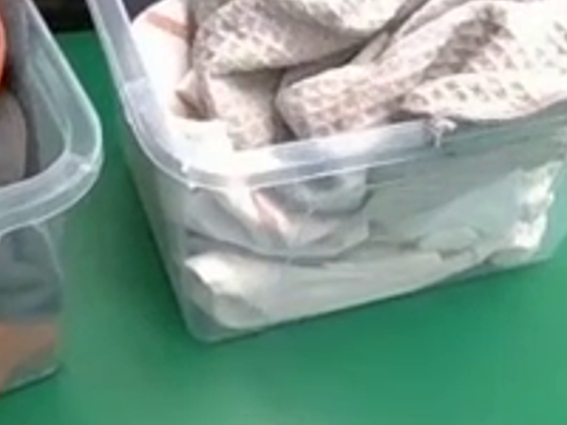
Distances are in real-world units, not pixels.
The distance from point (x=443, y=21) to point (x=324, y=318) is 165 millimetres.
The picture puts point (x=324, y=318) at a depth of 470 millimetres.
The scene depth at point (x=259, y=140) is 385 millimetres.
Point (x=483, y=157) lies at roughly 394 millimetres from the camera.
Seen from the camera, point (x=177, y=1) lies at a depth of 426 millimetres.
